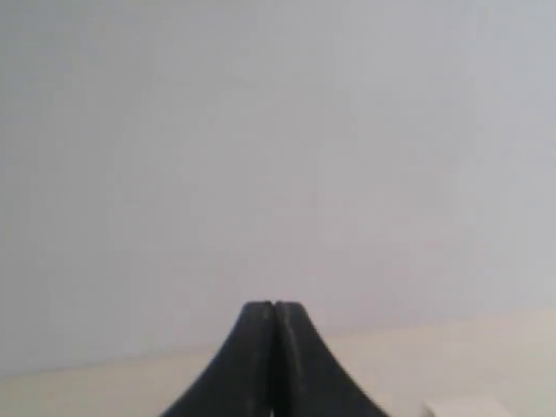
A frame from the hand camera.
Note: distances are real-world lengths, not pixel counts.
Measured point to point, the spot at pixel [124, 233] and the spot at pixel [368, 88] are 35cm apart.
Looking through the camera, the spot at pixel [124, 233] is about 61cm away.
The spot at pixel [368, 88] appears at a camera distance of 65cm.
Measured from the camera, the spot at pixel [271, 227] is 68cm away.
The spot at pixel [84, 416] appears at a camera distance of 57cm.
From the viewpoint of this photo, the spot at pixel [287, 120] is 63cm away.
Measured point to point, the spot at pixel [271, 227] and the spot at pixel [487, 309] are 43cm apart.
